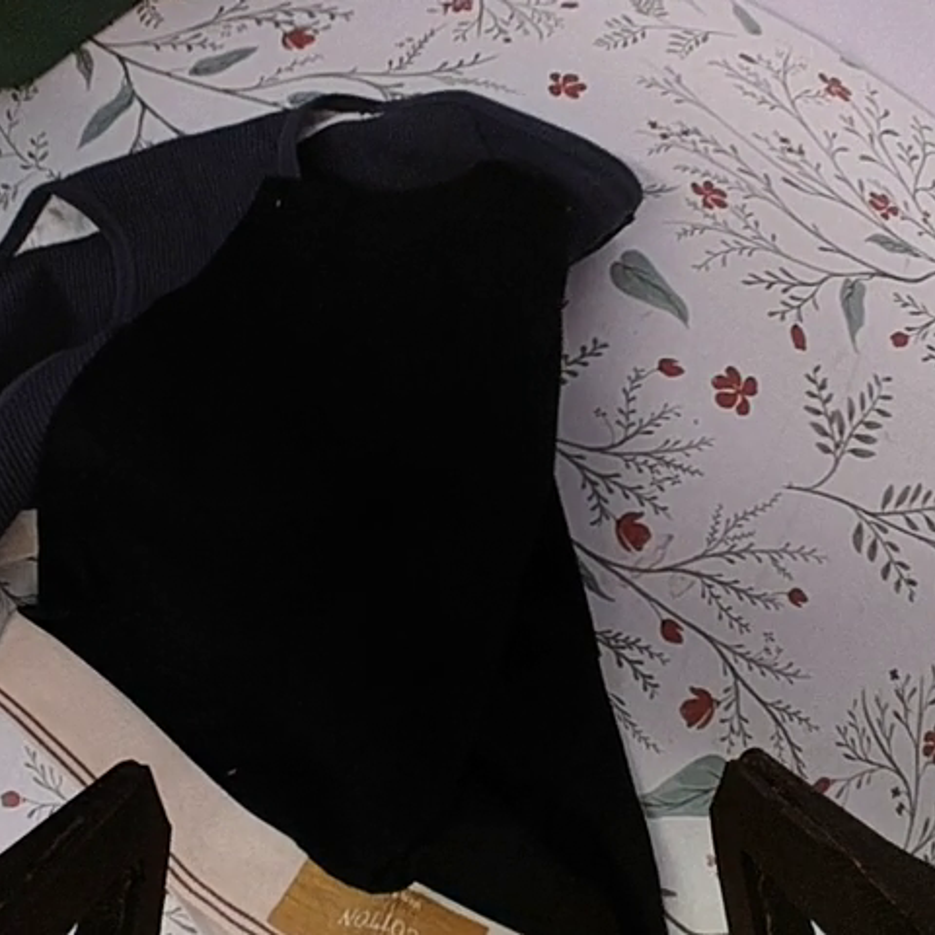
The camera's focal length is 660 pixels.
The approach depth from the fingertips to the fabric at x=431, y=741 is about 40 mm.
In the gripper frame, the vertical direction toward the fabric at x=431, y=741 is down.
